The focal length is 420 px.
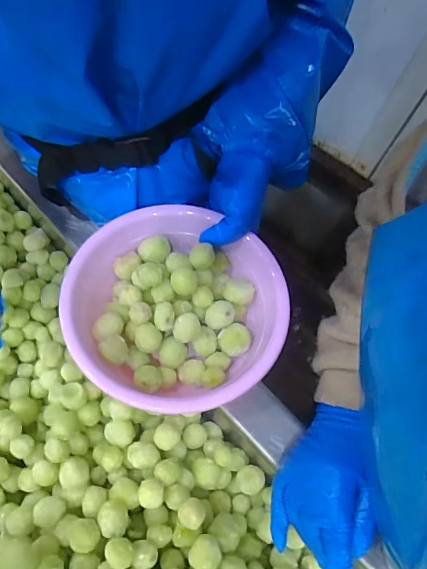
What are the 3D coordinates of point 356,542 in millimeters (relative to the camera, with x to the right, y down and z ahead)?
(115, 211, 341)

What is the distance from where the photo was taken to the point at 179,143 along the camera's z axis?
1.483 feet

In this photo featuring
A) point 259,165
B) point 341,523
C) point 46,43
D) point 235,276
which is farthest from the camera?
point 235,276

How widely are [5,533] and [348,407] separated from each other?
1.220 feet

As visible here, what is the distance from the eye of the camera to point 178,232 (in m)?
0.46

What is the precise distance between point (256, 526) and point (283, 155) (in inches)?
15.55

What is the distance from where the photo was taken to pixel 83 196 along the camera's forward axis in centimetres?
45.7

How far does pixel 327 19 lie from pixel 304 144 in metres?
0.11

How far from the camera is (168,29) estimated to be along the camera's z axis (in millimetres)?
300

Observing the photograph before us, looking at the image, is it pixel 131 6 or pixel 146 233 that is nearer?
pixel 131 6

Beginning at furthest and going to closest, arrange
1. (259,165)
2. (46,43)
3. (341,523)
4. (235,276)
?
1. (235,276)
2. (259,165)
3. (341,523)
4. (46,43)

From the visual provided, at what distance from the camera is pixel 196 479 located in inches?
17.70

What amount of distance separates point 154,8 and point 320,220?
43.04 inches

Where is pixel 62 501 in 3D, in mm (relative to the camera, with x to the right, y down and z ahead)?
(-160, 229, 413)

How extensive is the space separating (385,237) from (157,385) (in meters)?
0.24

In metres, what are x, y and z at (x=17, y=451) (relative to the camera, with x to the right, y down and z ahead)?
(-0.227, 0.192, 0.450)

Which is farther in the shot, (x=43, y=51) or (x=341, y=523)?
(x=341, y=523)

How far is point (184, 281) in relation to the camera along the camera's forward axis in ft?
1.39

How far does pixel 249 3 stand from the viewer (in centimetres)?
31.6

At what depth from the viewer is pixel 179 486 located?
0.43 m

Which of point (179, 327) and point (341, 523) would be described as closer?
point (341, 523)

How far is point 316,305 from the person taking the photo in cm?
155.9

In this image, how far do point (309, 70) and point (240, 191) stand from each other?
0.13 m
